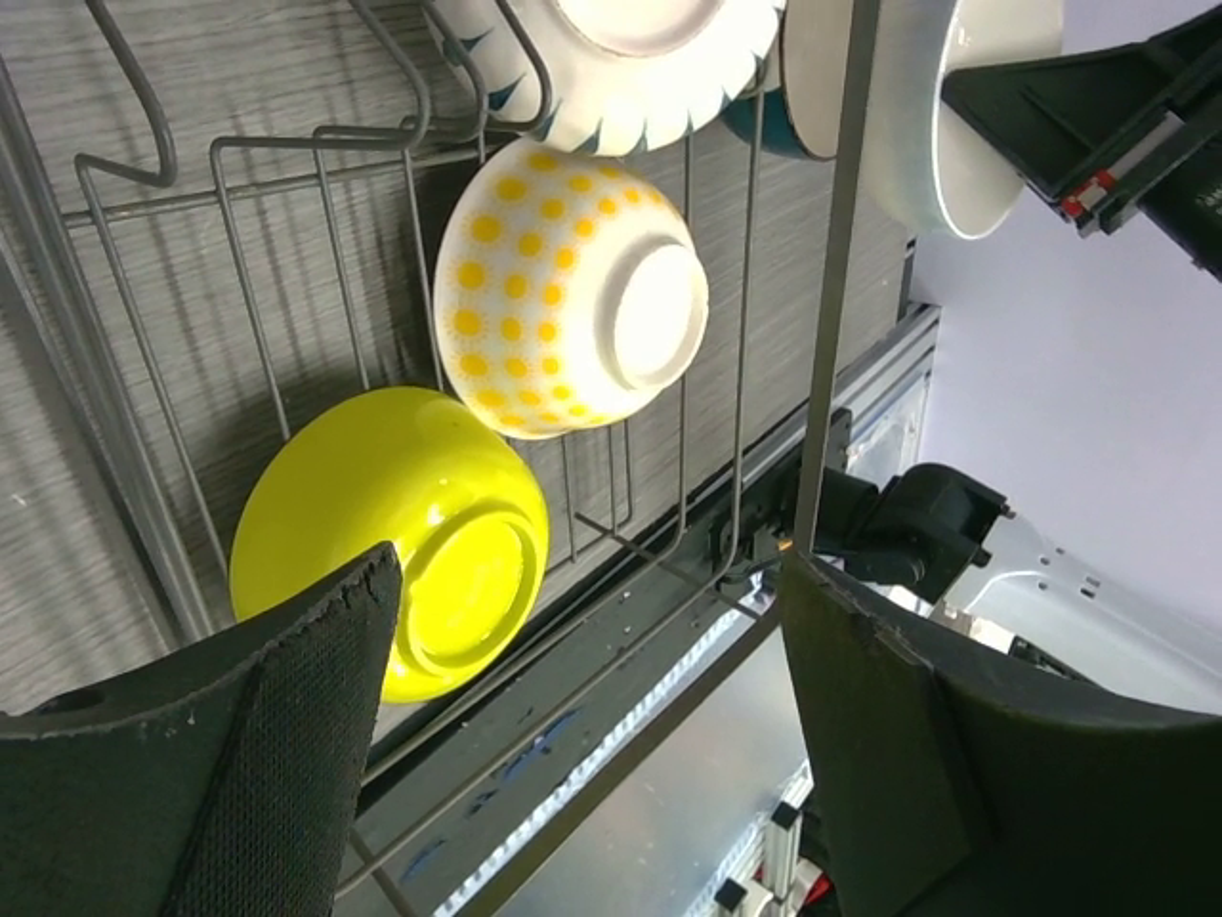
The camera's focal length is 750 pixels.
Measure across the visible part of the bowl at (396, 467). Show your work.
Real span: about 10.0 cm
Edge pixels: (268, 466), (529, 611)
Span in pixels = sqrt((529 - 268)^2 + (611 - 466)^2) = 299 px
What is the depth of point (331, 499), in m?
0.22
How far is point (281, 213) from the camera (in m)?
0.23
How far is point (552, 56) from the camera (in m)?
0.20
